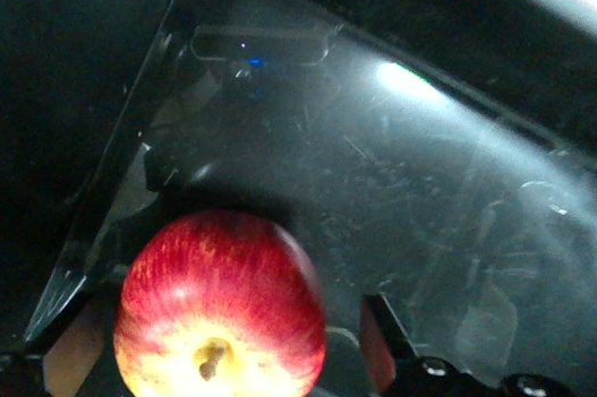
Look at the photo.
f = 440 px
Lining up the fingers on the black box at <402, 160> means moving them 7.0 centimetres right and 5.7 centimetres up.
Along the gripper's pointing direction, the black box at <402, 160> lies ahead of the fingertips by 2.4 centimetres.
